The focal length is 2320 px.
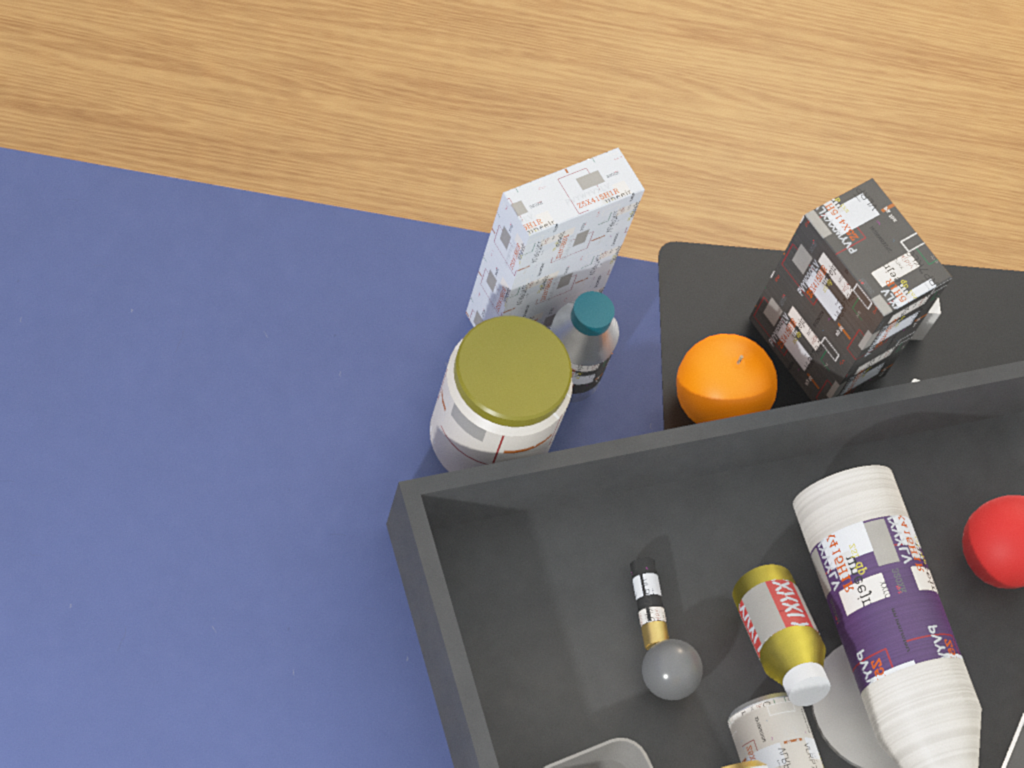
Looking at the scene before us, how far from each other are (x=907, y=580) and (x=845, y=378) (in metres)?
0.174

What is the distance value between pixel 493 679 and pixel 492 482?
0.139 metres

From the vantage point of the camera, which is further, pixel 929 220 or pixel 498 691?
pixel 929 220

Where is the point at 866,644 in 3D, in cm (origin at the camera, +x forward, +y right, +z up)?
(162.5, 24.9, -18.3)

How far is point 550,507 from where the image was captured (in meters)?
1.700

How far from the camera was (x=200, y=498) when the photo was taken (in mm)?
1662

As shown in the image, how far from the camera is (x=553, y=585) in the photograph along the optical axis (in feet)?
5.488

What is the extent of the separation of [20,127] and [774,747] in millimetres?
1277

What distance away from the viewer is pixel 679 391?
172.7cm

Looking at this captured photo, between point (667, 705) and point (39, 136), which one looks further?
point (39, 136)

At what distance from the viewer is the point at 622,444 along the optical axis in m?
1.652

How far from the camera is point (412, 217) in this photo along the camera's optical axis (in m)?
2.540

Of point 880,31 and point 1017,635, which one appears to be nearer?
point 1017,635

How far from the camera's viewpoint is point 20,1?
8.470 feet

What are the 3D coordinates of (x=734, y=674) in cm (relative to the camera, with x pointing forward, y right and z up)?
(166.5, 16.0, -20.9)

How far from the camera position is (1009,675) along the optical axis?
170.1 centimetres

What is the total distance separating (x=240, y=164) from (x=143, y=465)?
91.8 cm
